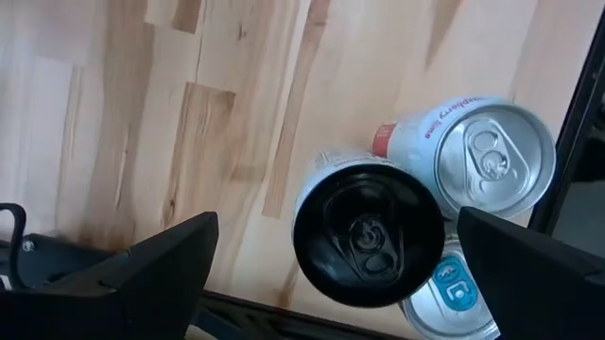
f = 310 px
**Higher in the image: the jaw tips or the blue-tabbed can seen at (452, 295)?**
the jaw tips

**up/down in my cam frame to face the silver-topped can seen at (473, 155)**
up

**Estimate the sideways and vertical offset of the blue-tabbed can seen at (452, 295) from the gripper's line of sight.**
5.6 centimetres right; 4.2 centimetres down

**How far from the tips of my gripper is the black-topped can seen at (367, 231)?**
1.3 centimetres

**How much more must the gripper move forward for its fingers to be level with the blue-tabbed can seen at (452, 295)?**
1.3 centimetres

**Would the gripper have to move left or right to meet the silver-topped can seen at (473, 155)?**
right

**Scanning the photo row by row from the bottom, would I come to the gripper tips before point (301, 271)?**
no

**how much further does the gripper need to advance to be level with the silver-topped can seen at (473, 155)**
3.7 centimetres

